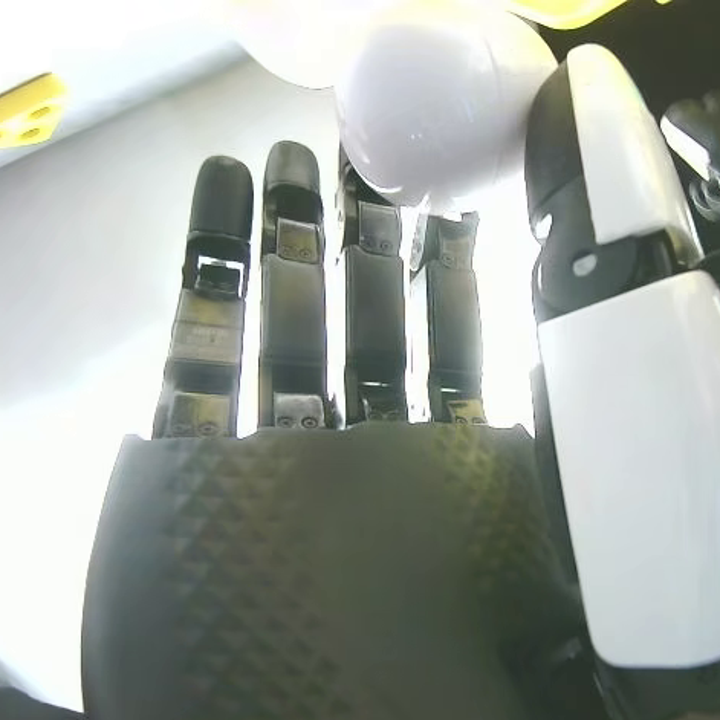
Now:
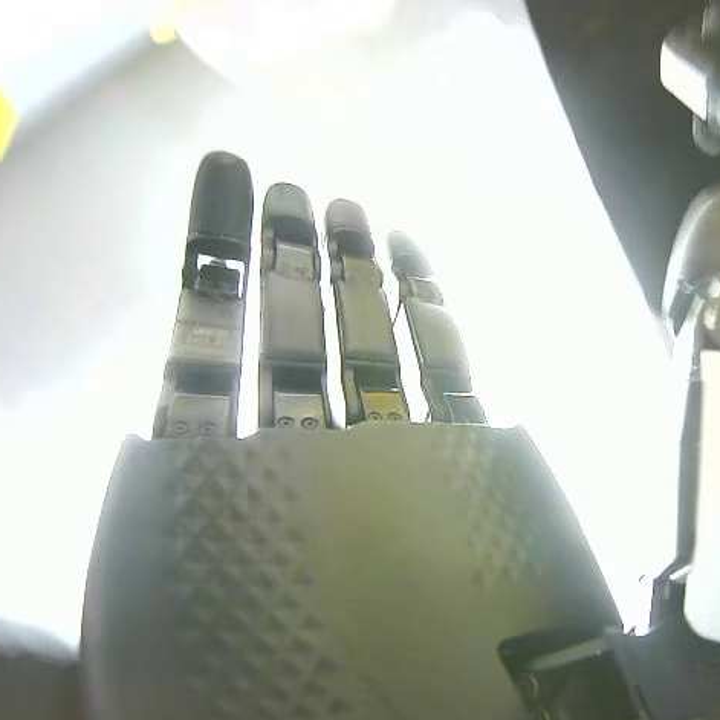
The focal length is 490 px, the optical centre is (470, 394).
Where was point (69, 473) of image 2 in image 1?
[42, 474]
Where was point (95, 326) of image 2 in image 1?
[99, 331]
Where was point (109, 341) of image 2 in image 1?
[109, 347]
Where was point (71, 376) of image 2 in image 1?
[64, 377]
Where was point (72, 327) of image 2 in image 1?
[76, 329]
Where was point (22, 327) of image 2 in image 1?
[27, 323]
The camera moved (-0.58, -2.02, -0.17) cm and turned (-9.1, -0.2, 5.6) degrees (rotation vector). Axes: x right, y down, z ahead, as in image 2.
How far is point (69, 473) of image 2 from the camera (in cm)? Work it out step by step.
Match in image 1: (42, 474)
Lens distortion: too large to triangulate
Estimated depth: about 29.1 cm
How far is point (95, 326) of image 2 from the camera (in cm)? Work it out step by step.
Match in image 1: (99, 331)
Lens distortion: too large to triangulate
Estimated depth: about 27.9 cm
